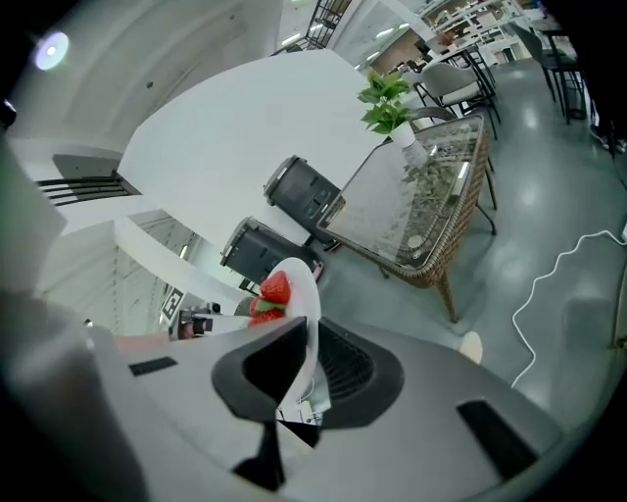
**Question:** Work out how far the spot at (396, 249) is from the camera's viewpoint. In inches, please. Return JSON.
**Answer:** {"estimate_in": 12.7}

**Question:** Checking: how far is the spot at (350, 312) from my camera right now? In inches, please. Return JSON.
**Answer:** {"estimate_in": 43.5}

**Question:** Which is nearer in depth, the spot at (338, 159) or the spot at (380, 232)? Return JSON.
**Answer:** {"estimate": "spot at (380, 232)"}

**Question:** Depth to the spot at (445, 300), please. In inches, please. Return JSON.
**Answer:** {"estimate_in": 18.6}

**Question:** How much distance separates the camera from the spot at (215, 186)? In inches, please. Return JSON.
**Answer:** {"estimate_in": 64.7}

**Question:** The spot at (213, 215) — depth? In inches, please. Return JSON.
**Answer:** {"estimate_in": 70.7}

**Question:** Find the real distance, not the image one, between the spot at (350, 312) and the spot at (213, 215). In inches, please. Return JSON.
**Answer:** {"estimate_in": 80.7}

